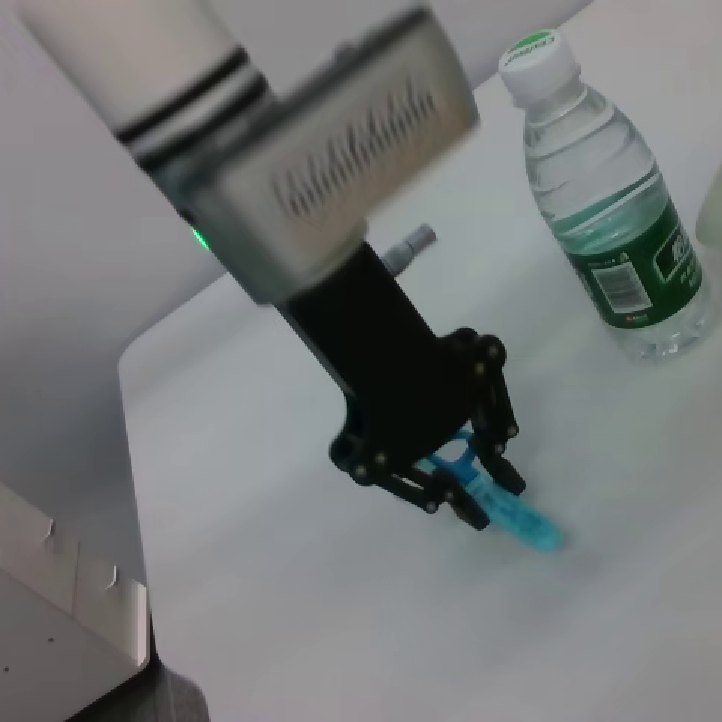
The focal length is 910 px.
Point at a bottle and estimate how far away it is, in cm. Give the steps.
Pixel: (597, 187)
Opposite edges: (525, 40), (680, 351)
Size in pixels = sqrt((680 - 525)^2 + (351 - 40)^2) = 347 px
Real size: about 17.7 cm
Depth = focal length * real size / size in pixels = 910 * 17.7 / 347 = 46.4 cm
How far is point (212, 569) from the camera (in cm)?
55.1
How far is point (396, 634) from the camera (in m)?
0.447
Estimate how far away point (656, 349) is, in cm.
48.1
